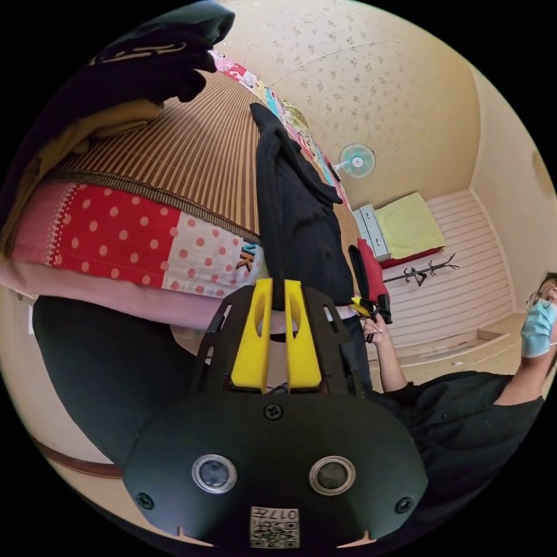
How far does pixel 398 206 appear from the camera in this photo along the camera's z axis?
230.9 cm

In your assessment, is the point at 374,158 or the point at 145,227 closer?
the point at 145,227

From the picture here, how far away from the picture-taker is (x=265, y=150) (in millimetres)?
343

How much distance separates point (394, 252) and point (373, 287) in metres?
2.013

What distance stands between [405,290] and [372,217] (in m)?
1.459

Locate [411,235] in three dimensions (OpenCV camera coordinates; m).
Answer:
(2.222, -0.837, 2.207)

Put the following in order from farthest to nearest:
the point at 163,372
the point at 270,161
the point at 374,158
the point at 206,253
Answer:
1. the point at 374,158
2. the point at 270,161
3. the point at 206,253
4. the point at 163,372

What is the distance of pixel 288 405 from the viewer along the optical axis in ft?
0.157

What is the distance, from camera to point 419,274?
226.4cm

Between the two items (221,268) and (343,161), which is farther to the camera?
(343,161)

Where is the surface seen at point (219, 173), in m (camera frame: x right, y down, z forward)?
(-0.103, -0.183, 0.223)

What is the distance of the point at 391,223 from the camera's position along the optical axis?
2.402m

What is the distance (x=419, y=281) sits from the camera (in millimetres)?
2215

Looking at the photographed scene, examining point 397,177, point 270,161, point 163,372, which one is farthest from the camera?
point 397,177

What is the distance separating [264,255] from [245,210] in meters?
0.082

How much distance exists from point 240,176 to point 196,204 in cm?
14.0

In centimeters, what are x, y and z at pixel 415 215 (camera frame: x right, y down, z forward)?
(234.9, -120.4, 214.5)

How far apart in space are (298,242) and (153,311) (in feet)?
0.988

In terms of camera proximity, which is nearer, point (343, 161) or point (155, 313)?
point (155, 313)

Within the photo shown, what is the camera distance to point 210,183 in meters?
0.204

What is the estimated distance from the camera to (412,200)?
215.6cm

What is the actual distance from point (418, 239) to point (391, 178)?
111.2 centimetres

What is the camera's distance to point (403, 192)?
2192 mm
